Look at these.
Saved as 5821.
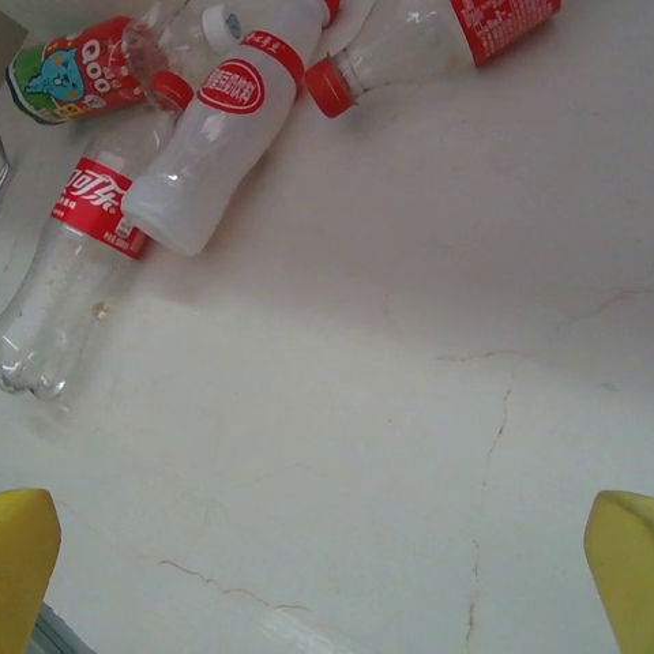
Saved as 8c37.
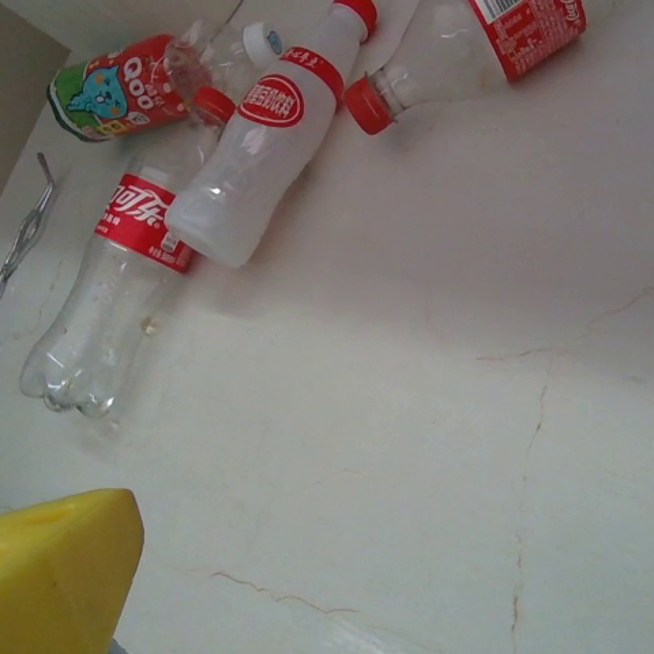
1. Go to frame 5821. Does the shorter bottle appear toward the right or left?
left
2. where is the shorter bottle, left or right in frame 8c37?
right
